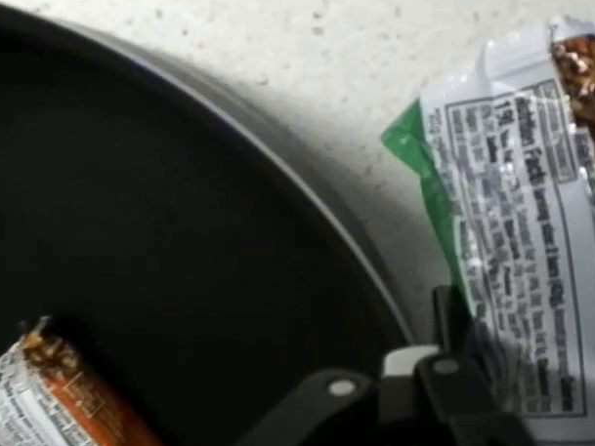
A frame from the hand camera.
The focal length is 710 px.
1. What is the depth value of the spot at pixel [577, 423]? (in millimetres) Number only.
142
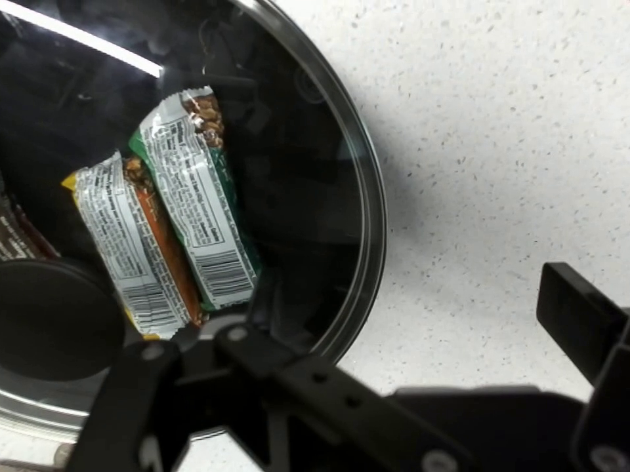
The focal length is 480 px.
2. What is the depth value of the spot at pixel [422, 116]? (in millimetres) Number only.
269
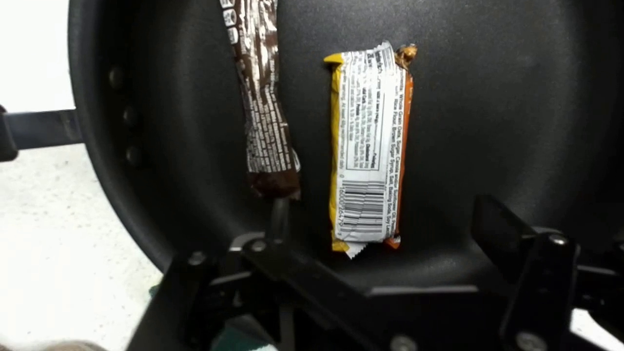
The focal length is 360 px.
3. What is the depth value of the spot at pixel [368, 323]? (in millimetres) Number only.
75
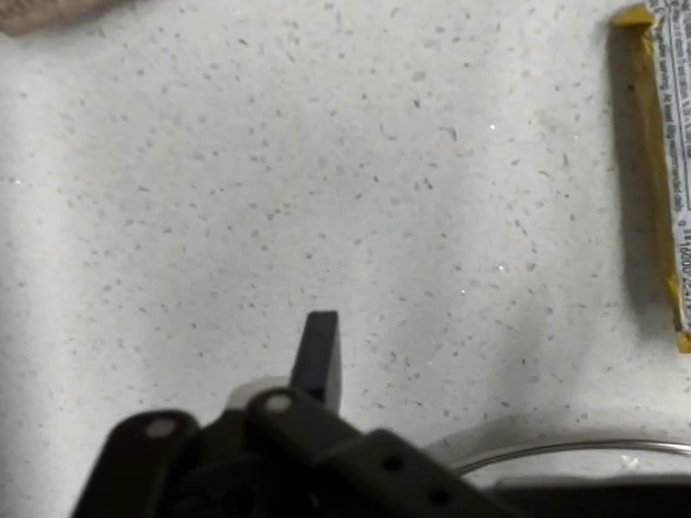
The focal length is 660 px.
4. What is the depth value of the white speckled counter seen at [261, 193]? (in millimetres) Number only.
258
